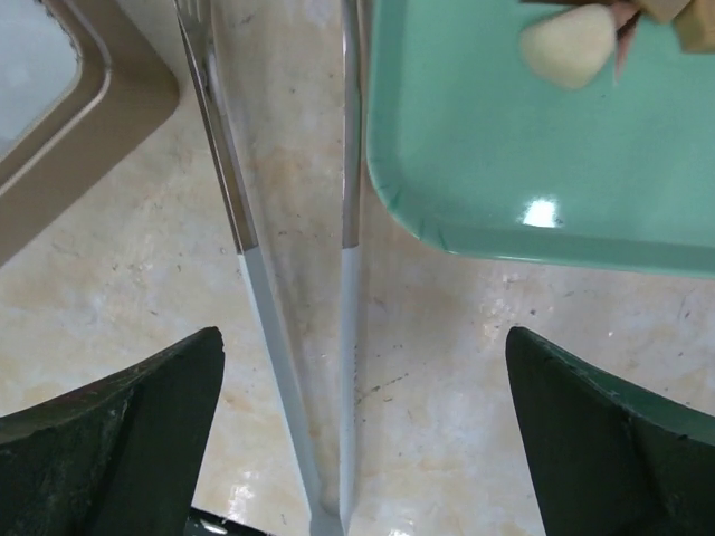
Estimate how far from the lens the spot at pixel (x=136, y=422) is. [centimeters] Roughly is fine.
10 cm
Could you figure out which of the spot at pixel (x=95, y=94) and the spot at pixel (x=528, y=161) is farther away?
the spot at pixel (x=528, y=161)
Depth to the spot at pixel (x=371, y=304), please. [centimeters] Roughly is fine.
22 cm
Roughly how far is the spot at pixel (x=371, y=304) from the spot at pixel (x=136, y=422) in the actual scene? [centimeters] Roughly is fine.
14 cm
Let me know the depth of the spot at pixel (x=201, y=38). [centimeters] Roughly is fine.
20 cm
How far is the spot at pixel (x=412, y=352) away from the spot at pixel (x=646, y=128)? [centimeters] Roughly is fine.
14 cm
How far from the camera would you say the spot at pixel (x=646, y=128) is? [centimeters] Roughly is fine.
19 cm
